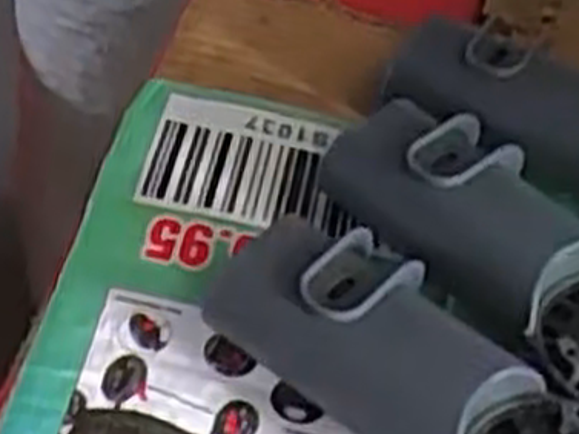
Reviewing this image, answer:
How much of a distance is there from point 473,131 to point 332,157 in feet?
0.19

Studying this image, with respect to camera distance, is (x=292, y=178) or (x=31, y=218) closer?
(x=292, y=178)

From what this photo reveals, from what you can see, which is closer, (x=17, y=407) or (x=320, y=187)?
(x=17, y=407)

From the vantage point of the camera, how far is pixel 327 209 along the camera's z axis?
0.49m

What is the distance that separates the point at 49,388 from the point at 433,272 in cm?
14.9

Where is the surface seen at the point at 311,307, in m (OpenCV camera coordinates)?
(0.007, 0.031, 0.415)

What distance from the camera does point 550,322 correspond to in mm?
449

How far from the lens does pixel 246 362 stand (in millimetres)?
428

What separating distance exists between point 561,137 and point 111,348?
0.20 m

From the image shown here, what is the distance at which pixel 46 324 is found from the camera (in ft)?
1.44

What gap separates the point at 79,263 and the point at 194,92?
0.379 ft

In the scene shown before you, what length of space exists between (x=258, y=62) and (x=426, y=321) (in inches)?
7.46

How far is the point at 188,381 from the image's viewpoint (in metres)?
0.43

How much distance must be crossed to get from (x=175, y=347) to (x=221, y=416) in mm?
33

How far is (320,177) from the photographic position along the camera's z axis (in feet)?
1.60

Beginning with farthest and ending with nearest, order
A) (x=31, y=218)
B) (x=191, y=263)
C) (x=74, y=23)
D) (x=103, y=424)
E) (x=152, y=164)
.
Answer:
1. (x=31, y=218)
2. (x=74, y=23)
3. (x=152, y=164)
4. (x=191, y=263)
5. (x=103, y=424)

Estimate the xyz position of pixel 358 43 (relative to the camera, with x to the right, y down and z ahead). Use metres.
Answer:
(0.032, -0.082, 0.561)

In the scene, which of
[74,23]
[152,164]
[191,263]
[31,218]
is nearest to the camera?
[191,263]

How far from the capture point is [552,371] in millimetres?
424

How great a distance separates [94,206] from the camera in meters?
0.48

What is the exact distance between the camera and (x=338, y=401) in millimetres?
414

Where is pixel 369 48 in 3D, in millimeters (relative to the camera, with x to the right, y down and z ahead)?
(37, -79, 558)

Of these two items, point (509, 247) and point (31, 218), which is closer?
point (509, 247)
